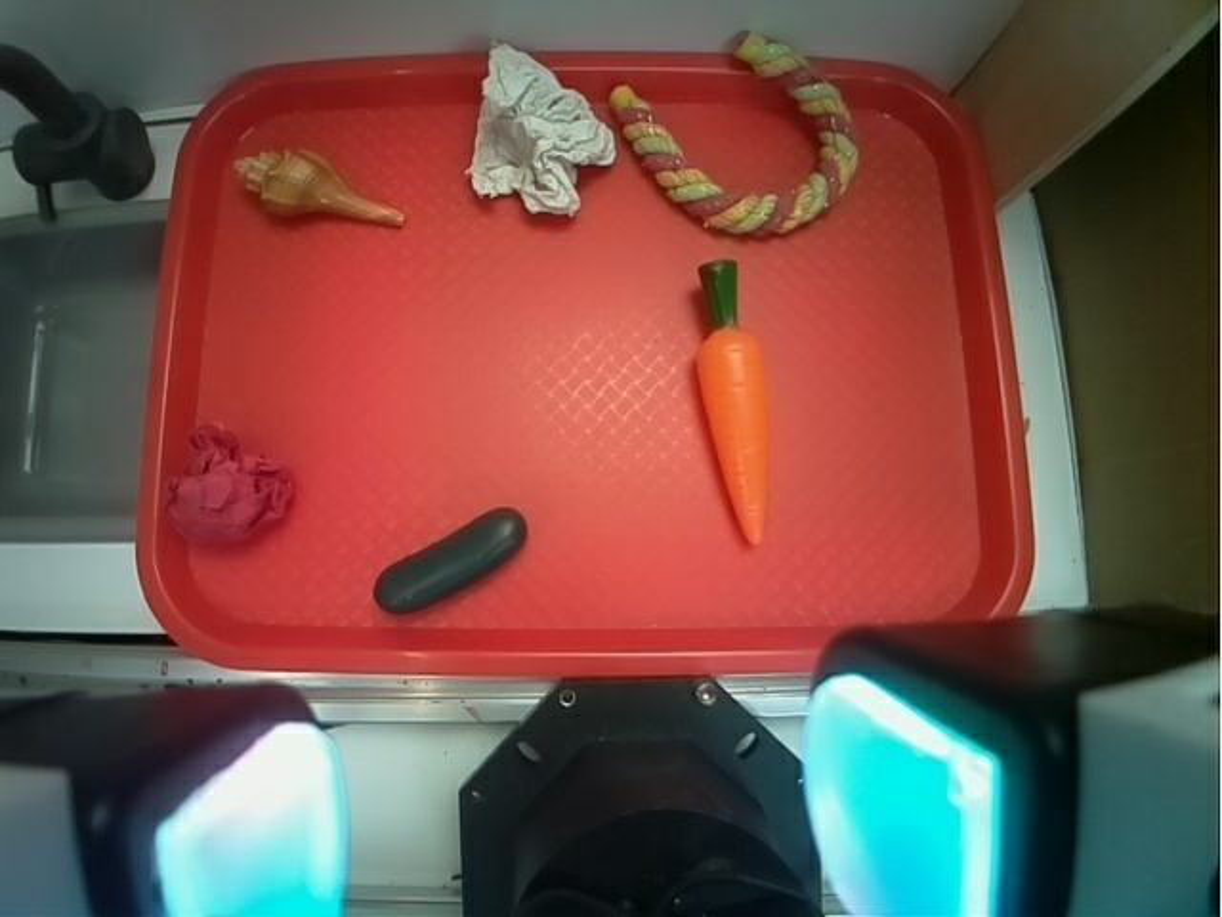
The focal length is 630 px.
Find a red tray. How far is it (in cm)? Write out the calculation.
Location: (575, 640)
Endpoints: (152, 359), (1015, 376)
Size in pixels = sqrt((1015 - 152)^2 + (376 - 359)^2) = 863 px
Physical size: about 42.0 cm
Distance from the camera = focal length * physical size / size in pixels = 630 * 42.0 / 863 = 30.7 cm
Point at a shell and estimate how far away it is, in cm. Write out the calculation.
Location: (316, 188)
Endpoints: (317, 212), (321, 159)
Size in pixels = sqrt((321 - 317)^2 + (212 - 159)^2) = 53 px
Physical size: about 2.6 cm
Distance from the camera = focal length * physical size / size in pixels = 630 * 2.6 / 53 = 30.9 cm
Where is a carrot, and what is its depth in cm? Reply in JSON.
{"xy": [736, 409], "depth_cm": 29.0}
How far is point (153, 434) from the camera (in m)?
0.290
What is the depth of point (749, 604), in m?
0.296
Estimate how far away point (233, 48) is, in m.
0.305
